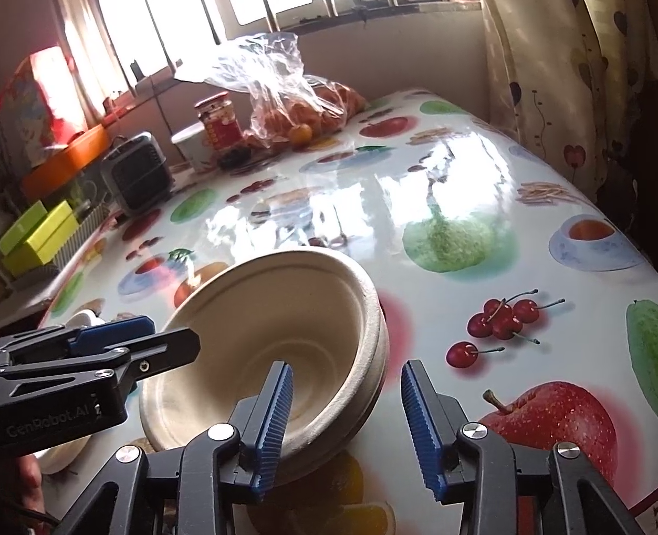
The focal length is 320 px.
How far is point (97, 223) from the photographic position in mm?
628

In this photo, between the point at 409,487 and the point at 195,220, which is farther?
the point at 195,220

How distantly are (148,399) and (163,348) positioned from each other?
30mm

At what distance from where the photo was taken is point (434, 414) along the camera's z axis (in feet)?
0.267

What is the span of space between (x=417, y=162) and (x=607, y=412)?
0.324 metres

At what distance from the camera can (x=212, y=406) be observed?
16.2 cm

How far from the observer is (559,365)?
0.139 meters

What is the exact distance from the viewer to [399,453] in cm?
13.7

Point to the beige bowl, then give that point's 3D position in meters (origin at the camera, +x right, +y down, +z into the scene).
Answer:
(292, 328), at (-0.021, 0.035, 0.185)

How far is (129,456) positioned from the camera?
0.197 ft

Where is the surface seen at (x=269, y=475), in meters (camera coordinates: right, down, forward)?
(-0.016, 0.054, 0.071)

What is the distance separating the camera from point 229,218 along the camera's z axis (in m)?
0.381

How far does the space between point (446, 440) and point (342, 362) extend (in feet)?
0.312

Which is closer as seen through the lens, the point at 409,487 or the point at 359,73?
the point at 409,487

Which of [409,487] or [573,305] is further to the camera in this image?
[573,305]

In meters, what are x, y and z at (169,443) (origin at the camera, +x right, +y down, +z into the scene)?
(-0.071, 0.075, 0.113)

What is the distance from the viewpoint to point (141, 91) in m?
0.670

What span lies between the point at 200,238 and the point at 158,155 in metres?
0.272
